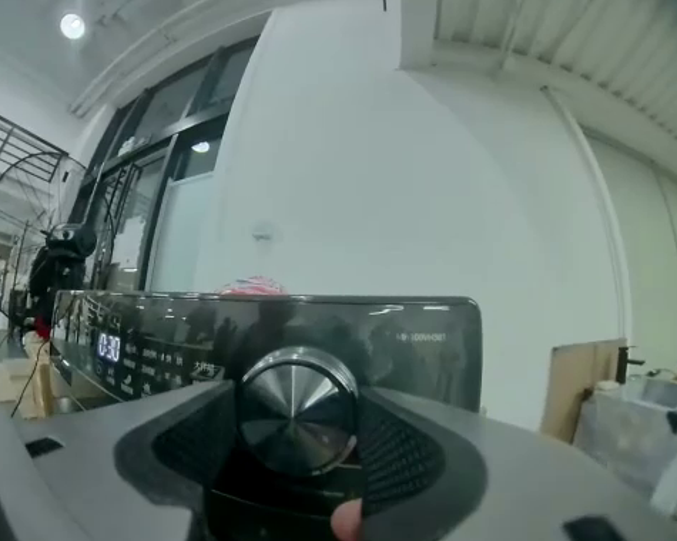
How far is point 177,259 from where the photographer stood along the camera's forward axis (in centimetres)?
139.6

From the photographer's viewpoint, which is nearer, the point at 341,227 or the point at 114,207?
the point at 341,227

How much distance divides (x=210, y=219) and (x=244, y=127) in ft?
2.174

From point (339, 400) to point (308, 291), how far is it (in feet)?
2.697

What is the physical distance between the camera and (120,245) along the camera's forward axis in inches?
59.31

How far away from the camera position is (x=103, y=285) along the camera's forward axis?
56.27 inches

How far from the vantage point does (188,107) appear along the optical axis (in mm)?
1714

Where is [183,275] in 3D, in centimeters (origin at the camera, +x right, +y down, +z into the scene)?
(-116.5, 2.7, 136.0)

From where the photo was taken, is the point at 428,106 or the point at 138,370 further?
the point at 428,106

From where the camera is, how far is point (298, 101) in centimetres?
112.9

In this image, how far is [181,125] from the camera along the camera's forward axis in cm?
162.3

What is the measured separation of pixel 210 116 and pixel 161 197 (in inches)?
35.88

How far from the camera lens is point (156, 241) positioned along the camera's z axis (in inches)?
57.19

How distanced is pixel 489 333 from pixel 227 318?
977mm

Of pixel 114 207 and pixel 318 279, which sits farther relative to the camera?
pixel 114 207

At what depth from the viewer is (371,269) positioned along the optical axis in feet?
2.888

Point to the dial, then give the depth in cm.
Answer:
(297, 407), 8.0 cm

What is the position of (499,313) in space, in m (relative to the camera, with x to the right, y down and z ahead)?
(0.661, 0.166, 0.788)
